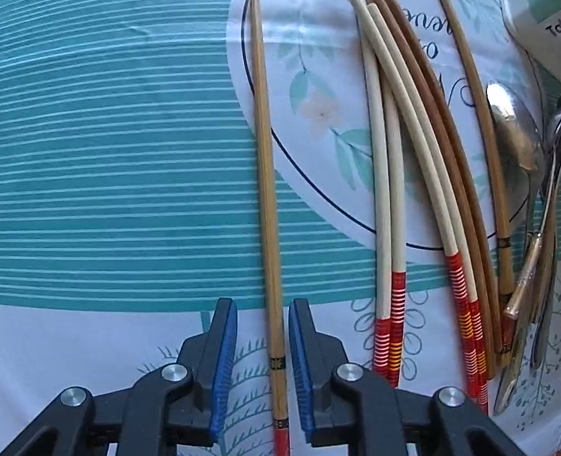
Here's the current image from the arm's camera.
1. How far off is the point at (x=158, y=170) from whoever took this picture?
12.6 cm
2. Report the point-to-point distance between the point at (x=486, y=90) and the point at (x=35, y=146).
23.0 cm
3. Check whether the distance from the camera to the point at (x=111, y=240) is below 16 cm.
yes
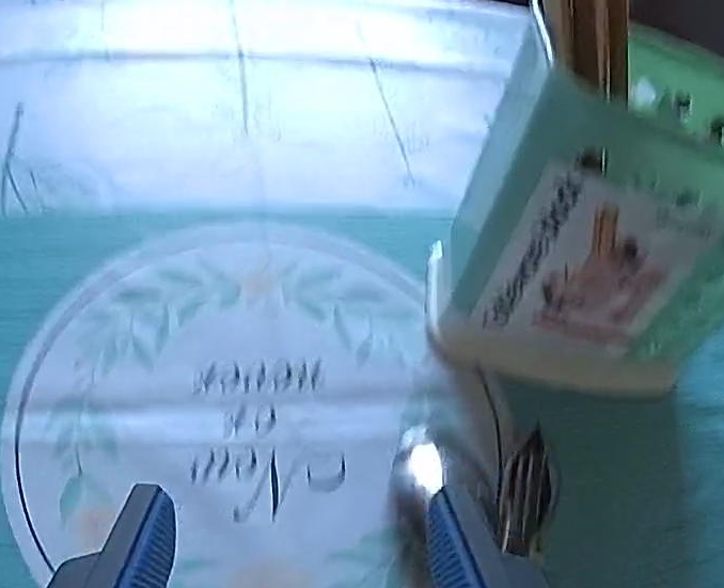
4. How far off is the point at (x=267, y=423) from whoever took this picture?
24.8 cm
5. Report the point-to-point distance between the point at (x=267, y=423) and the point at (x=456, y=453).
7.6 cm
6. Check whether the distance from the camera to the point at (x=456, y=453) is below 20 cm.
no
